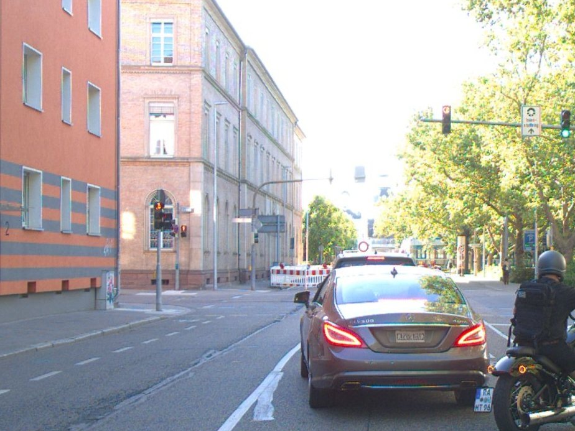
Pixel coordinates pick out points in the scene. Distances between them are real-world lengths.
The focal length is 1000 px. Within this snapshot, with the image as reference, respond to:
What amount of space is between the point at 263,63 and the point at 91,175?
122 feet

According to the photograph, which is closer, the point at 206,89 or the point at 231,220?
the point at 206,89

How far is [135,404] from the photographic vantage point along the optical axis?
1113 centimetres

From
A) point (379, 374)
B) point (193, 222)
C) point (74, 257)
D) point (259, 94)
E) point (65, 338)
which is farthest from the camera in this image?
point (259, 94)

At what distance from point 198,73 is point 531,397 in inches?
1657

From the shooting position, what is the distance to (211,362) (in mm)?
15577

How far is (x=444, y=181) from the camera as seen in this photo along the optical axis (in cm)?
7639

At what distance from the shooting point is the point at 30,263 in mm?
24375

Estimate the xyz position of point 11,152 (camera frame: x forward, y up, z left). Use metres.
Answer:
(23.37, 1.32, 6.10)

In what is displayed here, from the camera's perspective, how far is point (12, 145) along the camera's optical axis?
2337cm

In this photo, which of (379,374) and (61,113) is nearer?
(379,374)

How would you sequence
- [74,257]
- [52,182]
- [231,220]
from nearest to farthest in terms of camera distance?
[52,182] → [74,257] → [231,220]

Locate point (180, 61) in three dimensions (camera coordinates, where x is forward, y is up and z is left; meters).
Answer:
(49.39, 7.03, 5.03)

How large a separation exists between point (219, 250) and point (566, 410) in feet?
152

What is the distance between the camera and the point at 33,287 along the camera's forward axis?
81.9 feet

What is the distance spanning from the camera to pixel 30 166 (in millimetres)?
24542

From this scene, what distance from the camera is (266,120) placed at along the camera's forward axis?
72.1 meters

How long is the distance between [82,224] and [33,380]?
50.0 ft

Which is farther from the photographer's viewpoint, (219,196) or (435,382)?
(219,196)

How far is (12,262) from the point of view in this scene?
23.3m

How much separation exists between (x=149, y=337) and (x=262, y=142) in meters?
49.4

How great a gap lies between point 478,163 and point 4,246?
50.0 m

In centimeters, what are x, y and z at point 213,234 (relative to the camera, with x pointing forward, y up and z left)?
(5206, -91, 376)
